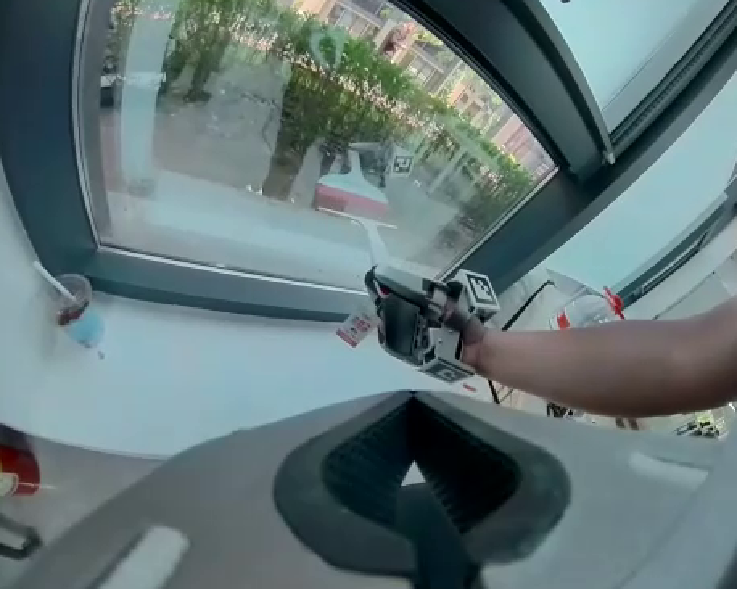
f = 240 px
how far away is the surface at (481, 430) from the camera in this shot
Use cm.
It's 7.0cm away.

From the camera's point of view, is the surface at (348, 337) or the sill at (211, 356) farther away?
The sill at (211, 356), it's more distant.

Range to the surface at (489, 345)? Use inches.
11.8in, roughly.

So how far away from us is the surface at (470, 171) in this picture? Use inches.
Roughly 17.1in.

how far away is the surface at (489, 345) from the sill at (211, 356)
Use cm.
Close to 50.5cm.

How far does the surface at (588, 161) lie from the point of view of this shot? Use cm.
Close to 31.6cm.

